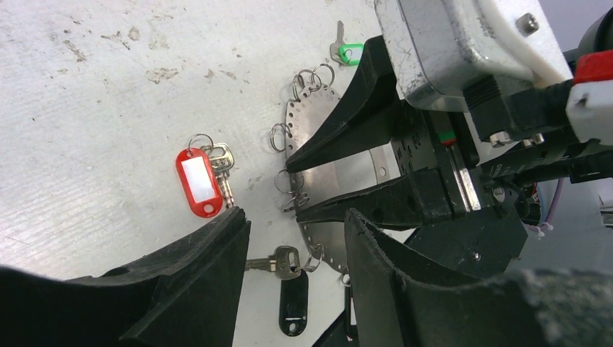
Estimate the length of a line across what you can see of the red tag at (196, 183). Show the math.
Physical span ≈ 2.2 cm
Edges: (184, 188), (215, 177)
Span in pixels = √((215 − 184)² + (188 − 177)²) = 33 px
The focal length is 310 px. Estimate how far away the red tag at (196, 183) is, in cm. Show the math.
Distance = focal length × physical span ÷ span in pixels = 310 × 2.2 ÷ 33 = 20.7 cm
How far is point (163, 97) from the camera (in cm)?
21.5
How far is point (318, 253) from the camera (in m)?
0.254
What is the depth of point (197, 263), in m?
0.082
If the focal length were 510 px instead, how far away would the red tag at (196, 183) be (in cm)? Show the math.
Distance = focal length × physical span ÷ span in pixels = 510 × 2.2 ÷ 33 = 34.0 cm
